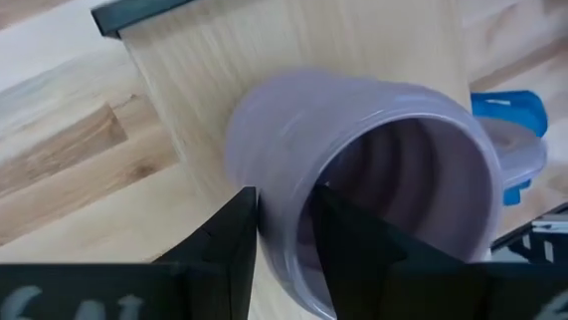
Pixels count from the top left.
- lateral offset of the purple mug at pixel x=369, y=180 from the gripper fingers in centimeters?
- right: 4.6 cm
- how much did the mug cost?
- can't tell from the photo
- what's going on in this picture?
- a black gripper has its fingers around the rim of a pale purple mug lying on its side on a light wooden board, with something bright blue behind the handle.
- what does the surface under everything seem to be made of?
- it looks like wood, with light and darker planks.
- I need the approach-axis distance from the fingertips to the purple mug at pixel x=369, y=180. (in centimeters)
- about 4.4 cm
